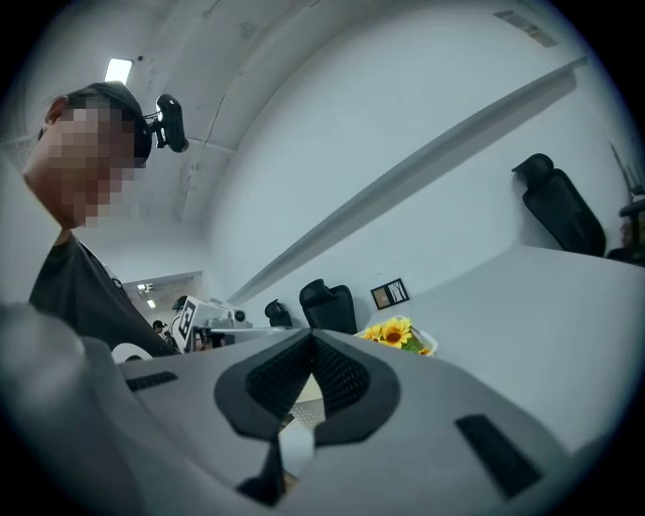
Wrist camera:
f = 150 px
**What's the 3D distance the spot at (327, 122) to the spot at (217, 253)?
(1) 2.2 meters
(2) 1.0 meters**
1

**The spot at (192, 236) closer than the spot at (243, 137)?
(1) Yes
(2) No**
2

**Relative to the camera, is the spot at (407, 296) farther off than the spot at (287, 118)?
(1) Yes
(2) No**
2

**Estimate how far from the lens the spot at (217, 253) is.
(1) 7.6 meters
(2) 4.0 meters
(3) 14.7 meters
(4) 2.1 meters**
4

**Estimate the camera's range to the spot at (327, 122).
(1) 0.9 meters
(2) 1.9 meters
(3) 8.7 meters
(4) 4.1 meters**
1

